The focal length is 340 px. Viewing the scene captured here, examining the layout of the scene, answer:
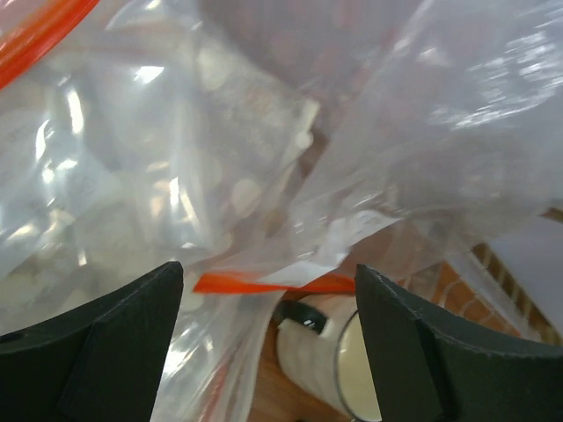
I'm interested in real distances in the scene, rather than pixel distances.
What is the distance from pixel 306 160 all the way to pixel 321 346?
15.1 centimetres

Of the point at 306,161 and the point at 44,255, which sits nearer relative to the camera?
the point at 44,255

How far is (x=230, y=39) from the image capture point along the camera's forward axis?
24.3 centimetres

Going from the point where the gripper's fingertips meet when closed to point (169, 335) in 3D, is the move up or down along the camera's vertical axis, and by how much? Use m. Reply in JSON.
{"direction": "down", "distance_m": 0.022}

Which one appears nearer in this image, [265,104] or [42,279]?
[42,279]

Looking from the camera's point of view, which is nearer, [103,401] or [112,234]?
[103,401]

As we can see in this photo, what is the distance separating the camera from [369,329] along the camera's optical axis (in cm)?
11.8

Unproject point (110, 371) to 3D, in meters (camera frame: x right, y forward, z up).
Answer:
(-0.044, 0.084, -0.039)

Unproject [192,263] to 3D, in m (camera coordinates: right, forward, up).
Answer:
(-0.057, 0.205, -0.030)

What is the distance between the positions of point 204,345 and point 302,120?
0.609 feet

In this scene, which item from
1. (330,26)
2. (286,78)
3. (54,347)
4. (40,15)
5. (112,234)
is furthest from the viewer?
(286,78)

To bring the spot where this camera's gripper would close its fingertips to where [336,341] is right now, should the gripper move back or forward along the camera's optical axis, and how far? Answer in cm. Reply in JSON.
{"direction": "forward", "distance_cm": 8.1}

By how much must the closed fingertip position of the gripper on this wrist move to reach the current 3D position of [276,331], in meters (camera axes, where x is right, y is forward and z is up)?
(-0.001, 0.143, -0.075)

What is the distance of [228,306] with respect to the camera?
0.238 meters

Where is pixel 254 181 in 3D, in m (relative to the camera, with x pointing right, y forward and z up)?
(-0.024, 0.251, 0.024)

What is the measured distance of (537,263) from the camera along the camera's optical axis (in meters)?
0.396

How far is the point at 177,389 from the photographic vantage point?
0.718 ft

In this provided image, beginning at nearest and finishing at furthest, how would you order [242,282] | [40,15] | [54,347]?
[54,347] → [40,15] → [242,282]

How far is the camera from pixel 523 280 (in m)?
0.433

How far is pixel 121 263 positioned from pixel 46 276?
0.032m

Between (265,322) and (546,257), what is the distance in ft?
1.093

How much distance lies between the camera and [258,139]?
25.6cm

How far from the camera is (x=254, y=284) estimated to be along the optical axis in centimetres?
20.2

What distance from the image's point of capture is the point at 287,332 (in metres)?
0.277

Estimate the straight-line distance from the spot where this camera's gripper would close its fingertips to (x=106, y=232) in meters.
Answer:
0.086

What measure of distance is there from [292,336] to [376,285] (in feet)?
0.541

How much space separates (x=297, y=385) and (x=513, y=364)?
0.285 m
